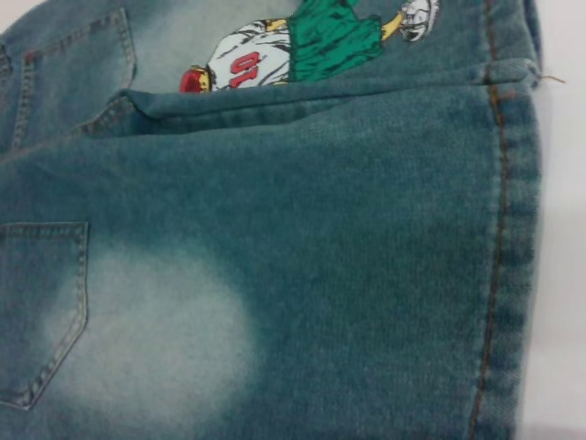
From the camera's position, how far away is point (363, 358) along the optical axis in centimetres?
23.1

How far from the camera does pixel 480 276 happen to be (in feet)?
0.71

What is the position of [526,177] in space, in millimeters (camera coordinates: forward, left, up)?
(219, -89, 17)

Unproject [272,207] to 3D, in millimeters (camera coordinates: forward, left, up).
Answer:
(277, 13, 7)

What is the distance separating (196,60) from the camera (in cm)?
35.5

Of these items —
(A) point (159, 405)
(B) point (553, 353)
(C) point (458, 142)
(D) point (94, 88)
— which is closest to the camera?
(B) point (553, 353)

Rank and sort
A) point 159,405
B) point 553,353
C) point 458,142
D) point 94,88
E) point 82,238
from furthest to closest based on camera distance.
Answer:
point 94,88, point 82,238, point 159,405, point 458,142, point 553,353

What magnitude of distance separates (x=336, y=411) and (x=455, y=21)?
18.5 centimetres

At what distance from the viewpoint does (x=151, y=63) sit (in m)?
0.38

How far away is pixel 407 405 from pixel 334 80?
0.15 meters

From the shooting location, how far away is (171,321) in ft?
0.95

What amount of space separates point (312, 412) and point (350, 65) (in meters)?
0.17

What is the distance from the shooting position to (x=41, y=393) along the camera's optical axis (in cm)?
32.0

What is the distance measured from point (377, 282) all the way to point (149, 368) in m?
0.13

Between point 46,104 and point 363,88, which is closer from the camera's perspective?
point 363,88

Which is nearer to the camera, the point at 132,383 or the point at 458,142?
the point at 458,142

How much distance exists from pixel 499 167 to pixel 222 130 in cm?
13.7

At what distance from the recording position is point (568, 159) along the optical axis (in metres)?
0.22

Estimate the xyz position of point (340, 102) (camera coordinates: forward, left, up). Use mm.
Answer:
(263, -19, 57)

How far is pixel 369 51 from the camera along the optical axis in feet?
0.93

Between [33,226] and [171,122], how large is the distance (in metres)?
0.13

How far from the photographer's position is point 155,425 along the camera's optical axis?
276 mm

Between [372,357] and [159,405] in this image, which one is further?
[159,405]
